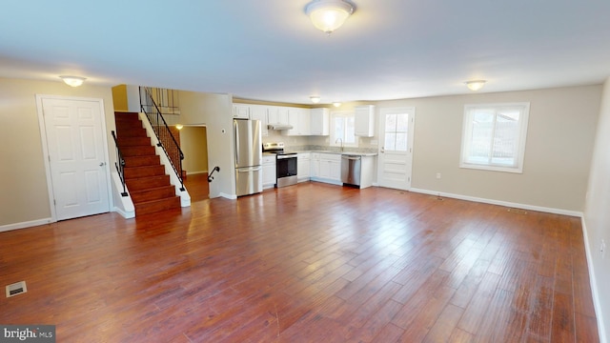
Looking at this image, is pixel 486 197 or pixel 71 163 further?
pixel 486 197

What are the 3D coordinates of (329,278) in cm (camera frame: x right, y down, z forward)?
(25, 112, 299)

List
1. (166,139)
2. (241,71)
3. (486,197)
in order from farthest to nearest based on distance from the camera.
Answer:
1. (166,139)
2. (486,197)
3. (241,71)

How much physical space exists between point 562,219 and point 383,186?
11.8ft

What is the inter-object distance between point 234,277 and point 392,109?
18.9 ft

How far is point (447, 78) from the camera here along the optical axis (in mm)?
4207

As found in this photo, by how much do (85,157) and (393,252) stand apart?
210 inches

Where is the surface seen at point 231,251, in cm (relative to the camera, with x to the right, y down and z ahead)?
(-94, 101, 365)

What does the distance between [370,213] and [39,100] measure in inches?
226

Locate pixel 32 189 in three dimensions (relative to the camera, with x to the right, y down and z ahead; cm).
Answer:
(-433, 28, 456)

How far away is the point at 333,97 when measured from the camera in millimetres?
6555

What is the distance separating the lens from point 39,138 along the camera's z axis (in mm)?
4570

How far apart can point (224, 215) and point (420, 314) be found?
3.67 meters

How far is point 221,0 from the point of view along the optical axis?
1.72 m

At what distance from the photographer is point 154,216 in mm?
5070

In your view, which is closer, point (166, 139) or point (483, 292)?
point (483, 292)

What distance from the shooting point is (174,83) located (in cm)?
468

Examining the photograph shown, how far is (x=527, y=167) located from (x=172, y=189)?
272 inches

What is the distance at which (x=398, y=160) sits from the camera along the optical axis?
723 cm

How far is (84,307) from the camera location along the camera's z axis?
2510 mm

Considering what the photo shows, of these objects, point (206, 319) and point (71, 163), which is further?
point (71, 163)

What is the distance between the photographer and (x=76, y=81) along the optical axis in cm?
408

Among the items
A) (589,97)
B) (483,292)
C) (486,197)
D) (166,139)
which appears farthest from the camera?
(166,139)
